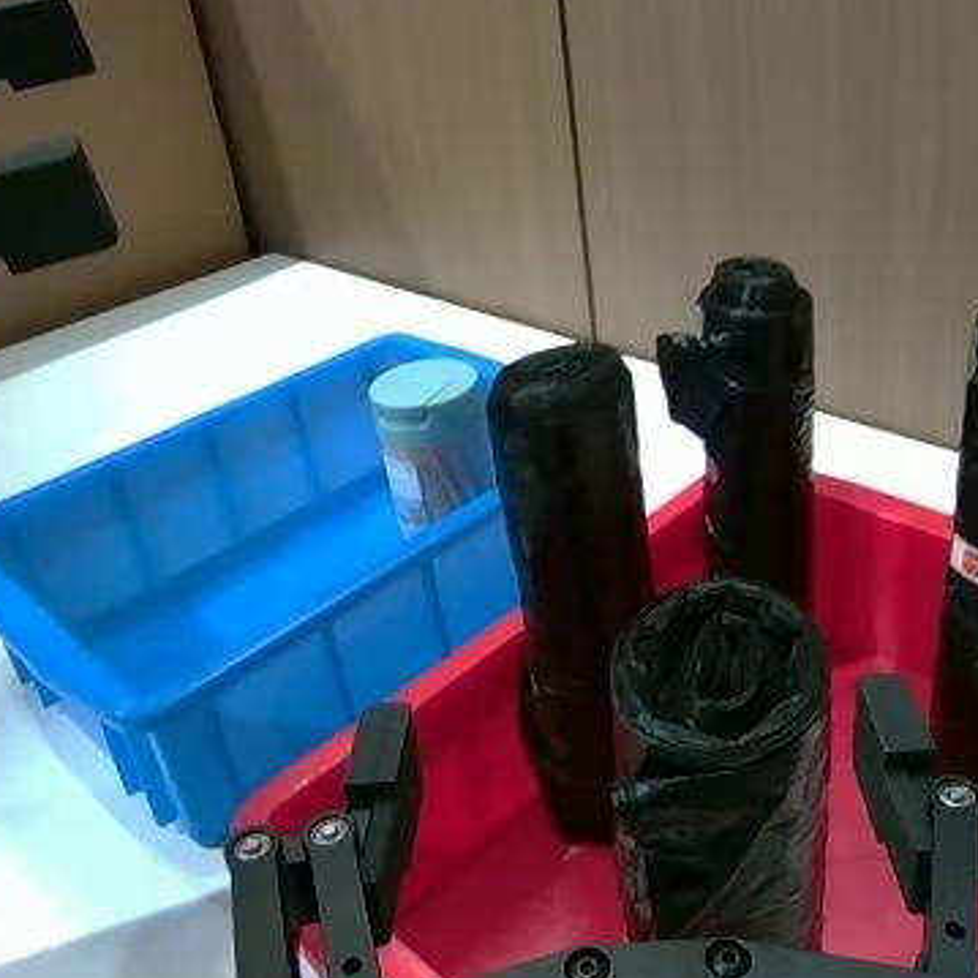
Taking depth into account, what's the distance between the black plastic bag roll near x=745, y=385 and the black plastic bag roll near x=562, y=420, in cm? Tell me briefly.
Just about 9 cm.
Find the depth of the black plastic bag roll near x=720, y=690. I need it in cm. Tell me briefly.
Somewhere near 19 cm.
